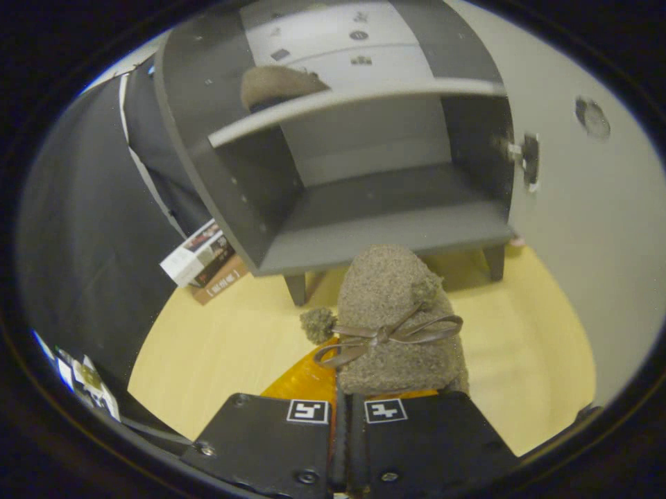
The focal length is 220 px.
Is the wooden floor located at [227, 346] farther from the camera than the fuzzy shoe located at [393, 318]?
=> yep
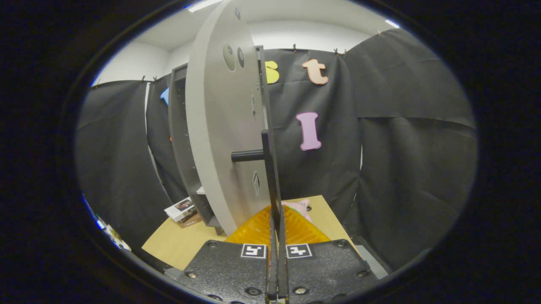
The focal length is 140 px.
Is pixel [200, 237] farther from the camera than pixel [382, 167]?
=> nope
